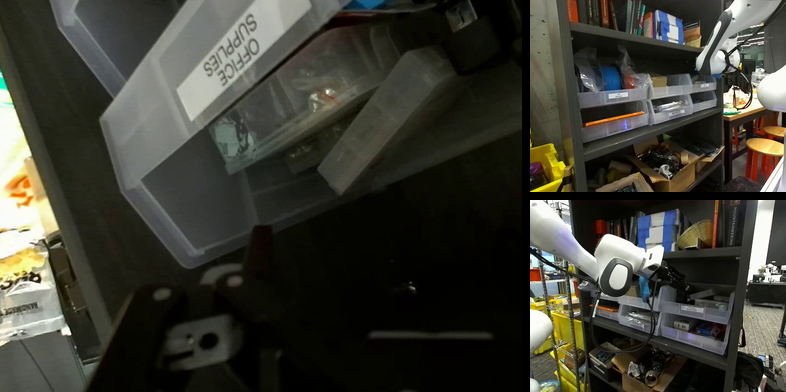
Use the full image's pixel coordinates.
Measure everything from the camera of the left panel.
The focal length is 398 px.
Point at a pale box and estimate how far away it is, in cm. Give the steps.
Location: (385, 116)
Opposite edges: (323, 177), (448, 59)
Span in the image = √((448 − 323)² + (177 − 59)²) = 172 px
Actual span ≈ 10.0 cm
Distance = focal length × actual span / span in the image = 398 × 10.0 / 172 = 23.1 cm
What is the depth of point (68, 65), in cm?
26.5
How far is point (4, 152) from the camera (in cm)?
80.6
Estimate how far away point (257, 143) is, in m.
0.262
